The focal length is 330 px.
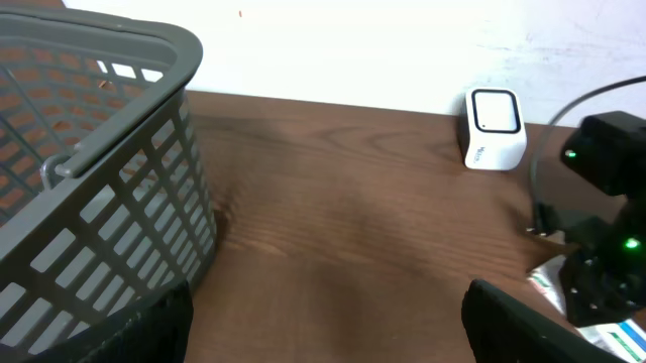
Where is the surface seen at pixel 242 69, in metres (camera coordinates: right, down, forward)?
(-0.162, -0.221, 0.641)

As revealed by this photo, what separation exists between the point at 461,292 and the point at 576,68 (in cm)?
41.3

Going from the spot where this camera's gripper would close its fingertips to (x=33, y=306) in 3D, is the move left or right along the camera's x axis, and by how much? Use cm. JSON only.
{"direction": "left", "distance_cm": 16.9}

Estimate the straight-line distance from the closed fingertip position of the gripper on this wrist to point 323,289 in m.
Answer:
0.331

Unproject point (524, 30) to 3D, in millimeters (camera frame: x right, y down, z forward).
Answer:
(303, -230, 494)

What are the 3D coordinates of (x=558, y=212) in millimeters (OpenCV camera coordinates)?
(279, 37, 388)

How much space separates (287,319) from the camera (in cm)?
38.8

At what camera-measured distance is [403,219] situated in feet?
1.565

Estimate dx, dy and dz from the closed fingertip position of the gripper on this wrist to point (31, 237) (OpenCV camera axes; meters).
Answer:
(-0.146, -0.006, 0.067)

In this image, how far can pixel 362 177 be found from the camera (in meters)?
0.529

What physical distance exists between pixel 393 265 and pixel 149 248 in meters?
0.289

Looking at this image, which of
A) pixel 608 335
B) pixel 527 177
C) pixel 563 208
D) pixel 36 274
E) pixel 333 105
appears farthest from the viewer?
pixel 333 105

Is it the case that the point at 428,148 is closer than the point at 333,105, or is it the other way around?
the point at 428,148

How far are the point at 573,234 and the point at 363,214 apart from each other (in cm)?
25.0

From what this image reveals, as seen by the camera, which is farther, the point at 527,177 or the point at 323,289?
the point at 527,177

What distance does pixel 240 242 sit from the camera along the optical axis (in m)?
0.453

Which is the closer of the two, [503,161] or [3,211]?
[3,211]

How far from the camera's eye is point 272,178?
0.528 meters

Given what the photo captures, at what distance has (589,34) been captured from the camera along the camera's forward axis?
18.92 inches

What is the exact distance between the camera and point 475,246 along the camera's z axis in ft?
1.473

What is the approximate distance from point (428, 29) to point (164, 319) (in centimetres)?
55.7

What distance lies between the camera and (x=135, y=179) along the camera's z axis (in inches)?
9.43

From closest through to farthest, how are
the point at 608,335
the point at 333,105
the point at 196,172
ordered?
the point at 196,172 < the point at 608,335 < the point at 333,105

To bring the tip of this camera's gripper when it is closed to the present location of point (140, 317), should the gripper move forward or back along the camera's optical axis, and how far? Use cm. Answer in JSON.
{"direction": "back", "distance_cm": 2.1}

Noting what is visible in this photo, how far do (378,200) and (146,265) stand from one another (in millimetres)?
324

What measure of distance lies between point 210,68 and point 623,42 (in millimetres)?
694

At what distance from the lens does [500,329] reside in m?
0.076
